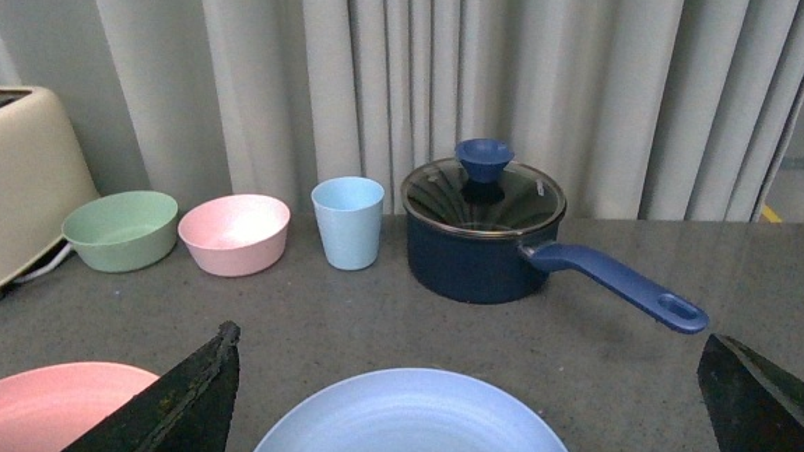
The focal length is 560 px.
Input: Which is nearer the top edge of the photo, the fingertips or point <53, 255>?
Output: point <53, 255>
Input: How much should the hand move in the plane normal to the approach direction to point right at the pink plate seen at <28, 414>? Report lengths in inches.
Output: 11.8 inches to the left and 10.2 inches down
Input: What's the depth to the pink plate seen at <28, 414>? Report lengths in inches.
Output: 16.2 inches
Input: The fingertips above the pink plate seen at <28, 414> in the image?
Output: yes
